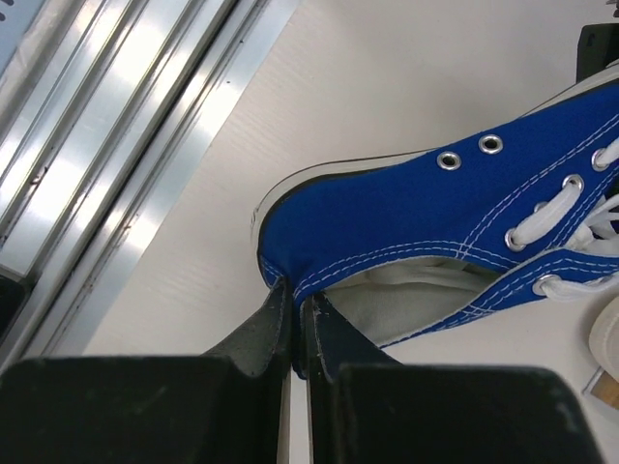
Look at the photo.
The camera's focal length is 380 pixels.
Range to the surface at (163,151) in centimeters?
The camera is 26.7 cm from the surface at (163,151).
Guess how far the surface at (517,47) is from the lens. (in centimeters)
Somewhere near 30.1 cm.
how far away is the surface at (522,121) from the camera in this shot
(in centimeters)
I'd estimate 14.6 cm.
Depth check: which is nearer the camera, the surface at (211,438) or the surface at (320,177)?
It's the surface at (211,438).
